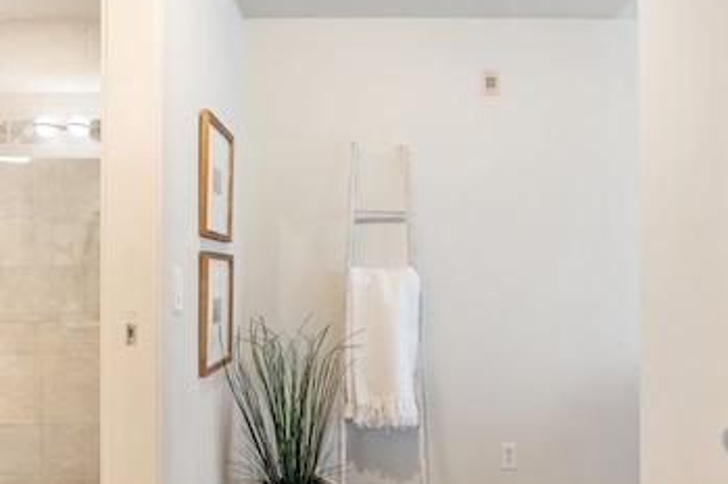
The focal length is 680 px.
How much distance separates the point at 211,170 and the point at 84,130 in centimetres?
94

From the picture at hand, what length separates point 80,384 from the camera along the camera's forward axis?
2.92 m

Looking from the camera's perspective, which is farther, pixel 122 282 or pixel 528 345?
pixel 528 345

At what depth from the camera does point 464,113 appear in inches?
122

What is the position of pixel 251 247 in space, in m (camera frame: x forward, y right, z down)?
(3.06, -0.51, 0.03)

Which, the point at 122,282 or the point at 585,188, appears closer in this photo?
the point at 122,282

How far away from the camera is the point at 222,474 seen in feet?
8.48

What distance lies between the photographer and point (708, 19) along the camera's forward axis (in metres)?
0.93

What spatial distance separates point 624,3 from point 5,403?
124 inches

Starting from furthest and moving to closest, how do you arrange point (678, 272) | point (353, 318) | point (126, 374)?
point (353, 318) > point (126, 374) > point (678, 272)

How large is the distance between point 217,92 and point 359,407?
136 cm

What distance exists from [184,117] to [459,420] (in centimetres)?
180

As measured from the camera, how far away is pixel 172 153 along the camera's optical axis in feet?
6.24

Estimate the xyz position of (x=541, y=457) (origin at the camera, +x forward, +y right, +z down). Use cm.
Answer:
(301, 80, 98)

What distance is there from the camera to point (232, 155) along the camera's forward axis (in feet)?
8.96

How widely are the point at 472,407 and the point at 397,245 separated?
808mm

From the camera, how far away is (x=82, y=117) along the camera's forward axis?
2.97 meters

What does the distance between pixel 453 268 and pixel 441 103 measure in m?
0.74

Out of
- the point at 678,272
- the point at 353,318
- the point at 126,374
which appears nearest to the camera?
the point at 678,272

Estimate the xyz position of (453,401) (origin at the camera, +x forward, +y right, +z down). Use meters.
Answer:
(3.02, 0.40, 0.72)

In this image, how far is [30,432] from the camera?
2.91 m

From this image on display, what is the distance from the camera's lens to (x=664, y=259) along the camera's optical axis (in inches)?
42.1
